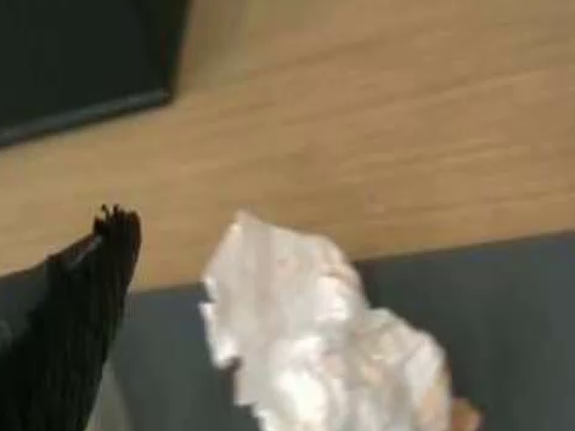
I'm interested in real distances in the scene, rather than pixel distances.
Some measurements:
| spatial distance point (135, 163) to point (444, 345) | 20.8 cm. |
| point (272, 287) depth estimate | 23.1 cm. |
| point (187, 413) camera depth | 25.1 cm. |
| depth margin point (86, 193) over point (486, 273) | 10.5 cm. |
| point (379, 228) minus point (444, 345) depth | 4.7 cm. |
| point (135, 163) distance from viewpoint | 36.3 cm. |
| distance from point (379, 228) to point (187, 413) | 11.0 cm. |
